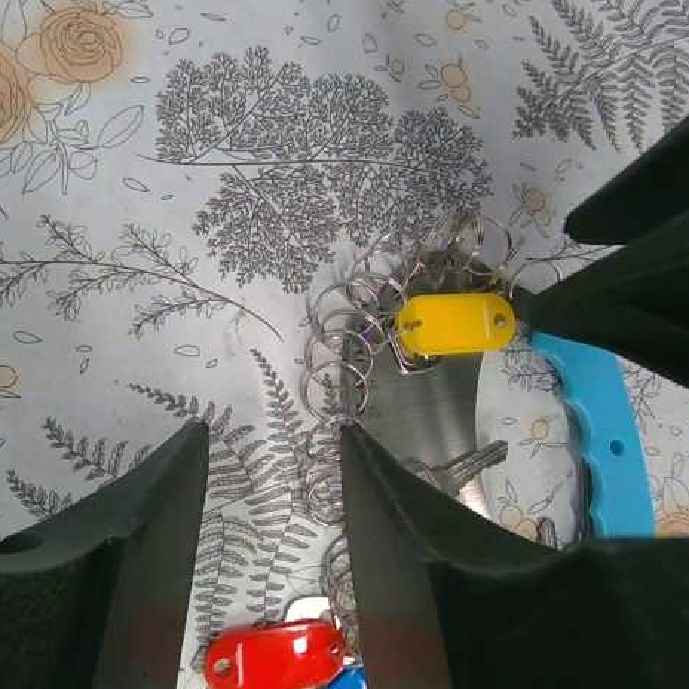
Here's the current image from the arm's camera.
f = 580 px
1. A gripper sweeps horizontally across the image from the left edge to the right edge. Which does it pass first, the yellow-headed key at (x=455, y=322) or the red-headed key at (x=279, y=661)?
The red-headed key
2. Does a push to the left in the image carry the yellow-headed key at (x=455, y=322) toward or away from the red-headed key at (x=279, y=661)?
Toward
